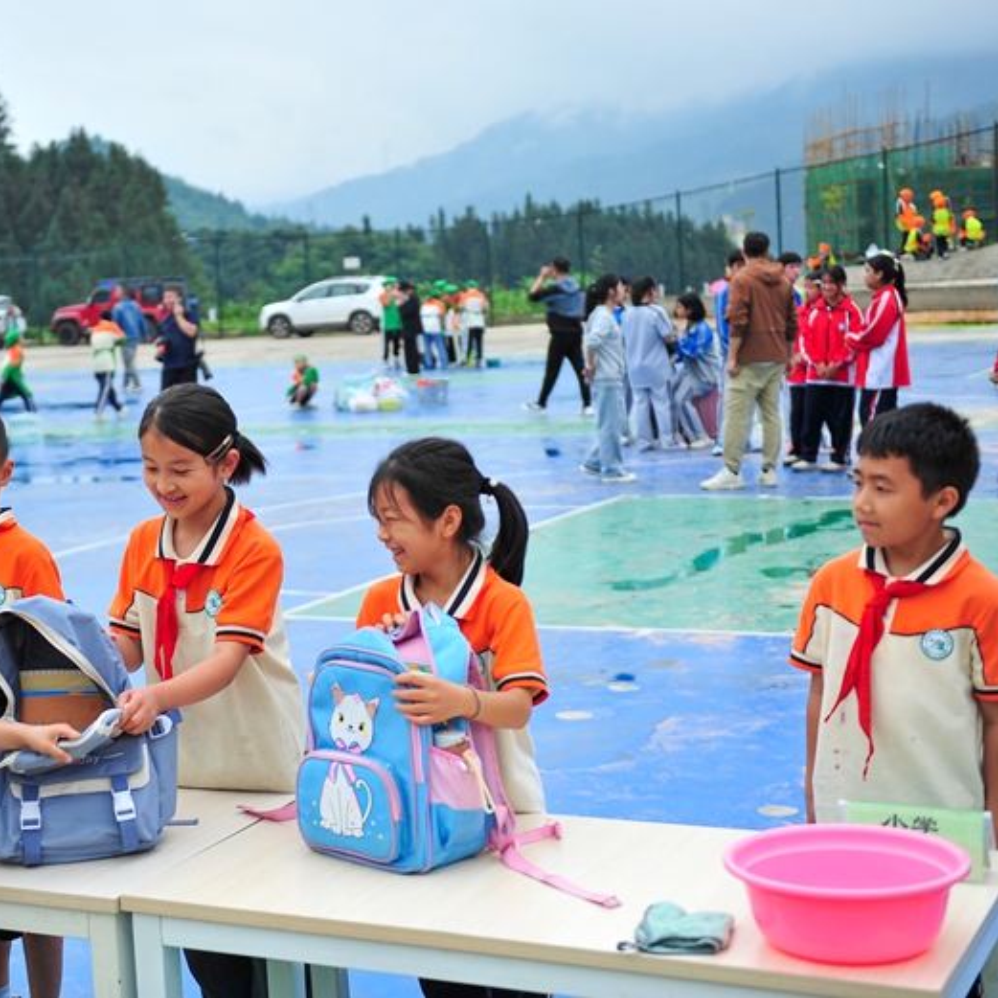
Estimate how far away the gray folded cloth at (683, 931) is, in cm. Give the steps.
Endpoints: (618, 949), (733, 918)
Actual size ≈ 19.1 cm
Apparent size = √((733 - 618)² + (949 - 918)²) = 119 px
Focal length ≈ 1530 px
Depth = focal length × actual size / apparent size = 1530 × 19.1 / 119 = 245.6 cm
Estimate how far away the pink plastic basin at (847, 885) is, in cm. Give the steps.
Endpoints: (723, 862), (970, 862)
Actual size ≈ 38.6 cm
Apparent size = 970 - 723 = 247 px
Depth = focal length × actual size / apparent size = 1530 × 38.6 / 247 = 239.1 cm
